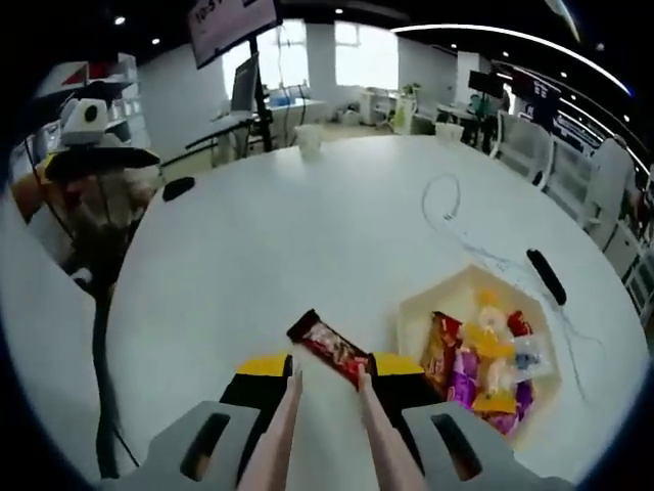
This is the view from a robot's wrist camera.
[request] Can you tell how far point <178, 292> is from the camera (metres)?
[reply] Its depth is about 0.233 m.
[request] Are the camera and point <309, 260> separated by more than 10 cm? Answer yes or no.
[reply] Yes.
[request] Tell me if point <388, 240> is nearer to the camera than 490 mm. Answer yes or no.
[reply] Yes.
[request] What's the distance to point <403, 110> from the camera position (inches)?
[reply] About 116.0 in from the camera.
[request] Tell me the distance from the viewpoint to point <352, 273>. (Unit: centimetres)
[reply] 25.1 cm.
